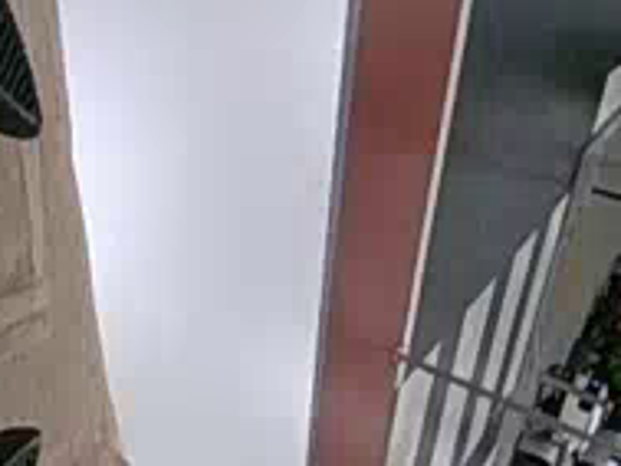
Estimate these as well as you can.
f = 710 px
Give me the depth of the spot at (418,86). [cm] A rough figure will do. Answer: 295
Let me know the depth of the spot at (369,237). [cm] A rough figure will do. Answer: 302
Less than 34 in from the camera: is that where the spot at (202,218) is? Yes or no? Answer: yes
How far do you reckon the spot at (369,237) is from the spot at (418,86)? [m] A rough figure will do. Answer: 0.65
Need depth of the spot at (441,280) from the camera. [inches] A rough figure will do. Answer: 156
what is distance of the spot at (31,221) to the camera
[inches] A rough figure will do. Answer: 13
